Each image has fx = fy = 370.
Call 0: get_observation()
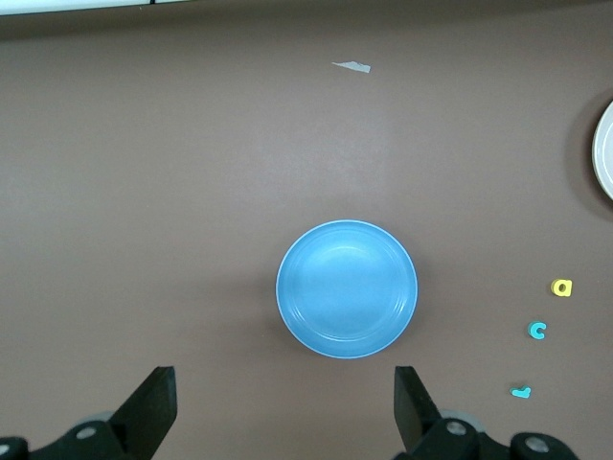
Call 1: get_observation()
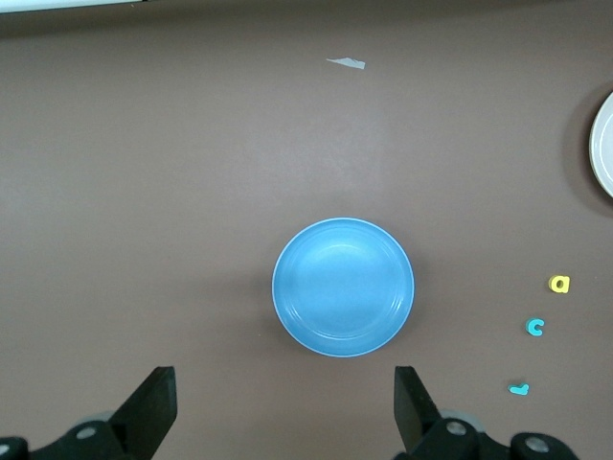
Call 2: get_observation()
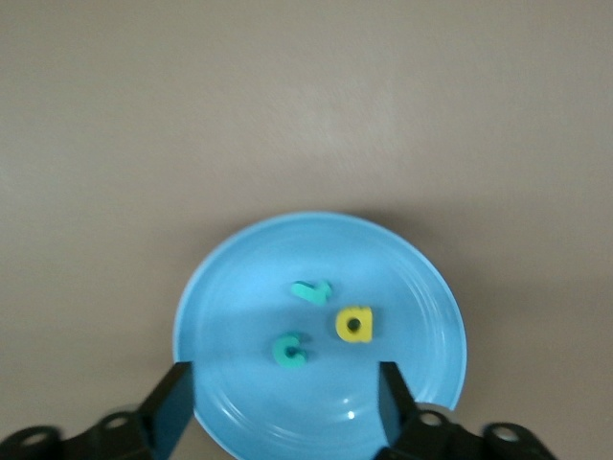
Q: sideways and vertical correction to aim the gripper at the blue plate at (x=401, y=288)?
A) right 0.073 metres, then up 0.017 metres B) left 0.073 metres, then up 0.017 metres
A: A
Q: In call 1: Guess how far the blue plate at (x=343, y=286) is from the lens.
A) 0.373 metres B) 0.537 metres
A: B
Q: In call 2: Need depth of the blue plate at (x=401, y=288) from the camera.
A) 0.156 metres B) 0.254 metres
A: B
